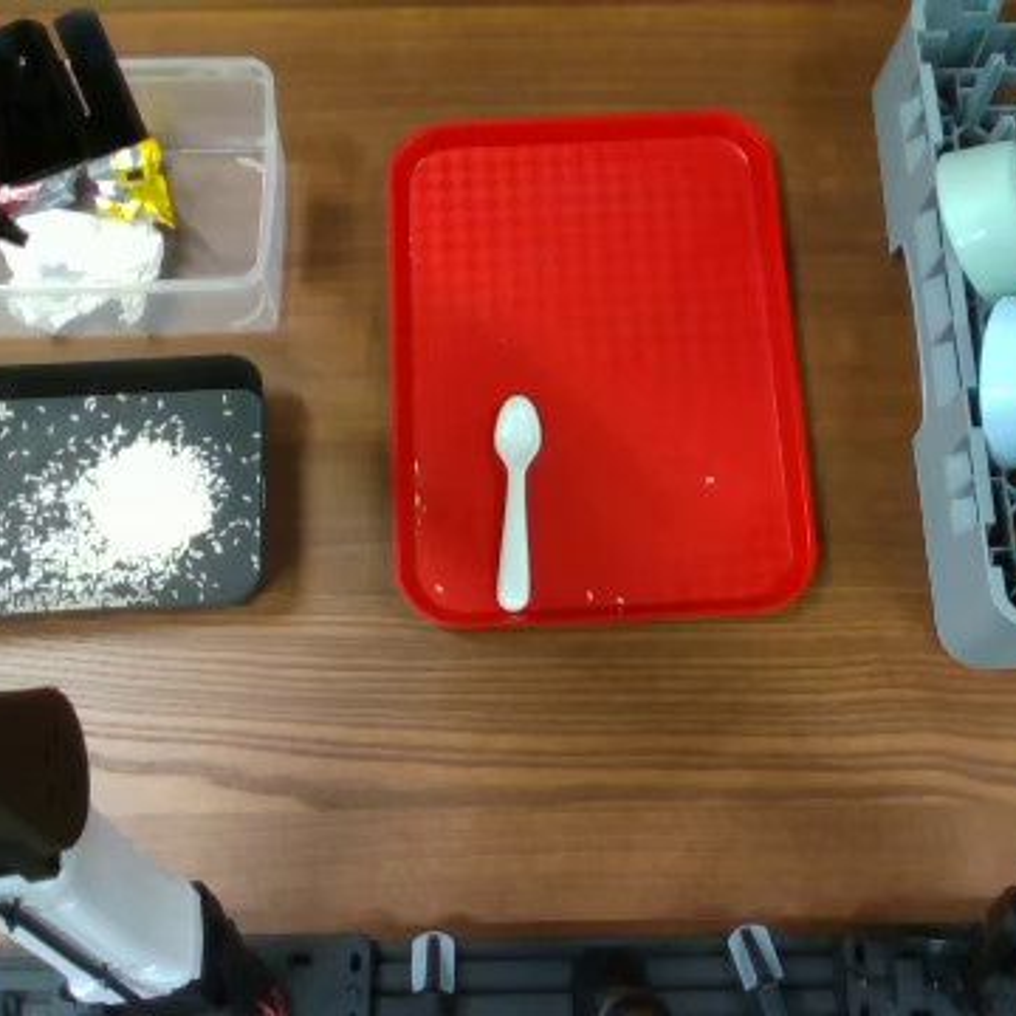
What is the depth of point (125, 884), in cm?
60.8
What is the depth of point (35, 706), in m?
0.477
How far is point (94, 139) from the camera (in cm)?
61.8
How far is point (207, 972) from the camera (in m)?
0.679
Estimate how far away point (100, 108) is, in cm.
62.5
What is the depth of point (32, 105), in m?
0.606
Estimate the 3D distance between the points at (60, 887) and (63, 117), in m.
0.350
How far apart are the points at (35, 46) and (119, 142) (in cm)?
5.6
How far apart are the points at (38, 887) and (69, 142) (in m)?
0.339
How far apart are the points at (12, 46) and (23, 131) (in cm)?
3.8
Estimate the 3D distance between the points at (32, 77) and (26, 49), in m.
0.013
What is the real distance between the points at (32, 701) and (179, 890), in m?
0.237
